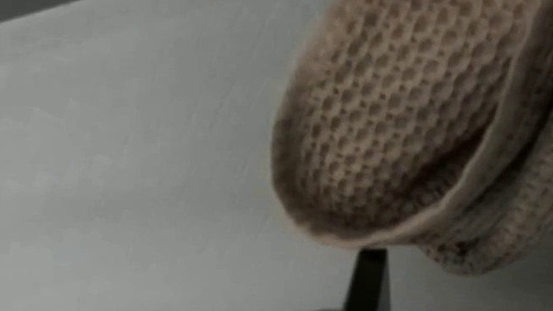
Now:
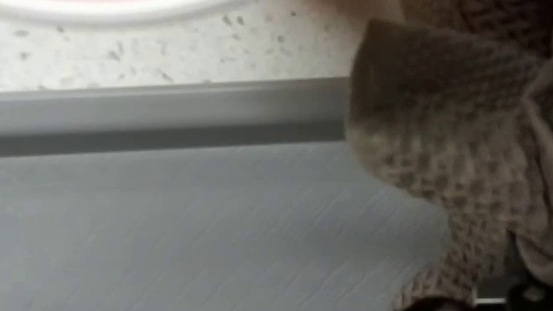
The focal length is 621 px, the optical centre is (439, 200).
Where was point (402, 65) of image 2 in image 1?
out of view
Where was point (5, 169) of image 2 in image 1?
[70, 17]
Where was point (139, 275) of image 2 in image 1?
[210, 95]
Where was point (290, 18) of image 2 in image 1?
out of view
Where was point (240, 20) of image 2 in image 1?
out of view
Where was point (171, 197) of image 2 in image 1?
[220, 13]
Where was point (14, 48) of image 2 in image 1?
out of view
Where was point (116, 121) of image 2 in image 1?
out of view
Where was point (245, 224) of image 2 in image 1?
[292, 26]
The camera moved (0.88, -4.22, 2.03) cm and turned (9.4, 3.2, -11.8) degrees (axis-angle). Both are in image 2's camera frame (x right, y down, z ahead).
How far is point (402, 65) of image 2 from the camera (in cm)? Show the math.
Match in image 1: out of view, so can't triangulate
Estimated depth ≈ 14.4 cm
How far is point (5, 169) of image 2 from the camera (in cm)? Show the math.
Match in image 1: (70, 17)
Lens distortion: small
Corrected for the turn = (70, 17) rotated by (-9.4, -3.2, 11.8) degrees = (74, 45)
Disparity in y = 45 − 169 = -124 px
Pixels from centre = 45 − 200 = -155 px
Depth = (focal length × move down − pixels from centre × move ahead) / disparity = (621 × (-4.22) − (-155) × 2.03) / (-124) = (-2620.62 − (-314.65)) / (-124) = -2305.97 / (-124) = 18.6 cm
